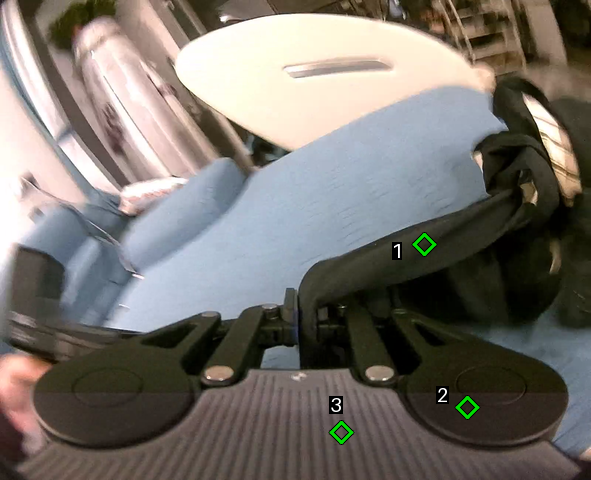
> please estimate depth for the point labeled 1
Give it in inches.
3.9 inches
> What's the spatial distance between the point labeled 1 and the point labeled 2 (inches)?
2.6 inches
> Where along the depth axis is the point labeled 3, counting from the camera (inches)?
1.7 inches
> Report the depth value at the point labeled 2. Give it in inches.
1.7 inches
